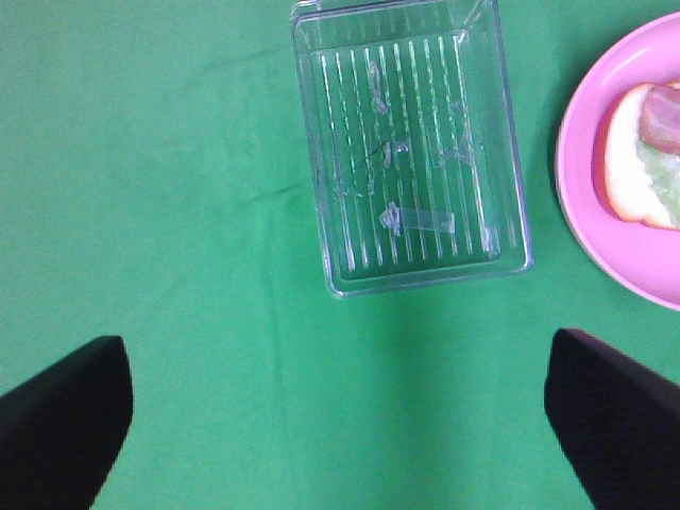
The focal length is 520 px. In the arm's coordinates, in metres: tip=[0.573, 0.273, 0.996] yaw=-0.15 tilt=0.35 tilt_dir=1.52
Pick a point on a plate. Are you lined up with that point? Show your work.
Plate: pixel (639, 255)
Where the gripper would land: (343, 269)
Offset right in the image ≈ 0.209 m
Offset up in the image ≈ 0.013 m
Image right, in the arm's axes = (cos(yaw), sin(yaw)) = (cos(-0.15), sin(-0.15)) = (0.989, -0.149)
Image up, in the arm's axes = (-sin(yaw), cos(yaw)) = (0.149, 0.989)
Move = offset right × image right + offset up × image up = 0.209 × (0.989, -0.149) + 0.013 × (0.149, 0.989) = (0.209, -0.018) m
New position = tip + move = (0.573, 0.273) + (0.209, -0.018) = (0.782, 0.255) m
Distance to move = √(0.209² + (-0.018)²) = 0.210 m
Lined up (within 0.02 m)? 0.210 ≥ 0.02, so no
